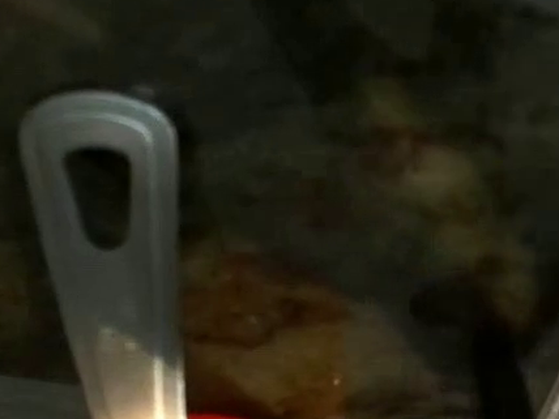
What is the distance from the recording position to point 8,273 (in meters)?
0.158

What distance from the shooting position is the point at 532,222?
0.143 metres

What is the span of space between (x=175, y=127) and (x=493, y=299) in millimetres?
60

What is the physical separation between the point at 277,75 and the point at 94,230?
33 millimetres

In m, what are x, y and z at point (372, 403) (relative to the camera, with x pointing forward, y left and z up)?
(0.179, -0.018, -0.037)

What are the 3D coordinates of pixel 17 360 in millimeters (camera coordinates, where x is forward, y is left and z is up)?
(174, 46, -27)

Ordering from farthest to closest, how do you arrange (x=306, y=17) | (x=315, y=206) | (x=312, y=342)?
1. (x=312, y=342)
2. (x=315, y=206)
3. (x=306, y=17)

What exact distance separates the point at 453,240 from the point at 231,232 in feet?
0.112

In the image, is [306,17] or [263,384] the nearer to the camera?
[306,17]

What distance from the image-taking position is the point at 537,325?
0.159 meters

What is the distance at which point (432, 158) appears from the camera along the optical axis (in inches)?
5.33

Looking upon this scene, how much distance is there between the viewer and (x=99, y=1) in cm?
12.2

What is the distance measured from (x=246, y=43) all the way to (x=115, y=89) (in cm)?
1.9

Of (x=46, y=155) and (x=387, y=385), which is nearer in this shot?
(x=46, y=155)

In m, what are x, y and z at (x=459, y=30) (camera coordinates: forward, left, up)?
(0.121, -0.023, 0.022)

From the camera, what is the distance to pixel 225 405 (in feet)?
0.595

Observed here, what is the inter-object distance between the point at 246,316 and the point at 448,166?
0.152 ft

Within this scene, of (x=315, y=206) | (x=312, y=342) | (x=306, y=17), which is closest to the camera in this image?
(x=306, y=17)

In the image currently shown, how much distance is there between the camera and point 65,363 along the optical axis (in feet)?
0.572

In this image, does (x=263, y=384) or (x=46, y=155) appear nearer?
(x=46, y=155)

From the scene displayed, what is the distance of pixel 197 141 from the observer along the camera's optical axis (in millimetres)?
136

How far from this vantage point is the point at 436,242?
0.483 ft

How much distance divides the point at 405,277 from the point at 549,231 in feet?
0.079
